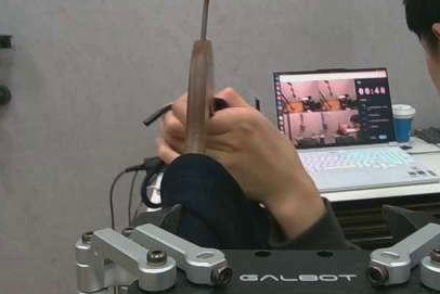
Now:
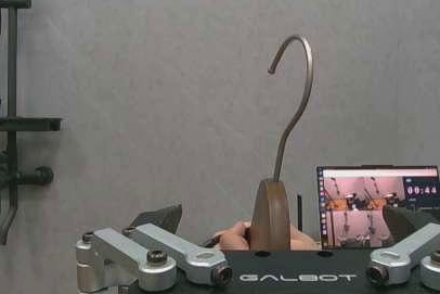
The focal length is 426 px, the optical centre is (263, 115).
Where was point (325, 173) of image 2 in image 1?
[281, 78]
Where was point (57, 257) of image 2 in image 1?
[26, 173]
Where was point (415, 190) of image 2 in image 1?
[366, 91]
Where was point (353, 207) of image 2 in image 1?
[309, 109]
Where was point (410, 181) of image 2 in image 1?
[361, 83]
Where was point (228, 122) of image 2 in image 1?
[184, 32]
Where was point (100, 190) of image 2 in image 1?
[61, 106]
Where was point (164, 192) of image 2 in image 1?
[126, 105]
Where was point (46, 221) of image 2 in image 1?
[9, 139]
